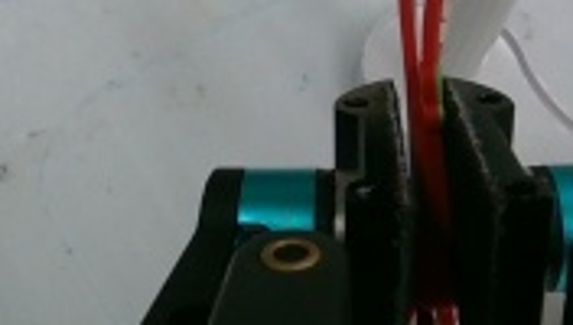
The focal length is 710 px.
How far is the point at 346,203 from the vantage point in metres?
0.083

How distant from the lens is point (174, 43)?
0.810ft

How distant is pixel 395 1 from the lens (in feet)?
0.840

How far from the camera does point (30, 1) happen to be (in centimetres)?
25.2

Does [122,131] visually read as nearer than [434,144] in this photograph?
No

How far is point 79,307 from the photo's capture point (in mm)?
211

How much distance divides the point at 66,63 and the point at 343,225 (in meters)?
0.183

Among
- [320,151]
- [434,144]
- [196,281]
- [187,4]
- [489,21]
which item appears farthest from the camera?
[187,4]

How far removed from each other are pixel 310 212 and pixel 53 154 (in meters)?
0.164

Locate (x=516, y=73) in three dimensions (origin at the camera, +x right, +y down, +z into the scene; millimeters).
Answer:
(77, -30, 230)

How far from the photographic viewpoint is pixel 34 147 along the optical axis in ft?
0.754

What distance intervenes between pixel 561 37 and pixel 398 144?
0.186 metres

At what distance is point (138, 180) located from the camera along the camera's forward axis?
0.742 ft

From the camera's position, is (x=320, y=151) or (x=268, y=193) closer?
(x=268, y=193)

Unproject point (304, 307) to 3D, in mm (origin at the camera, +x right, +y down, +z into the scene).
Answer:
(2, 13, 63)

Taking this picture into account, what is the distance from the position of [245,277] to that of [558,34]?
8.63 inches

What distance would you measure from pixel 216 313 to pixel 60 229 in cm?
16.8

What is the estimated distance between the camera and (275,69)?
243 millimetres

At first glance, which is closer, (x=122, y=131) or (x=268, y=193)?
(x=268, y=193)

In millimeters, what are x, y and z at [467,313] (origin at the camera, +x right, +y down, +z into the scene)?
(23, 19, 90)

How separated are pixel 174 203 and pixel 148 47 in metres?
0.058

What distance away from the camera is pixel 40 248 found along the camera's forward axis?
217mm

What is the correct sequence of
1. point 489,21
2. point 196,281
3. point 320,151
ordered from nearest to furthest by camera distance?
point 196,281, point 489,21, point 320,151
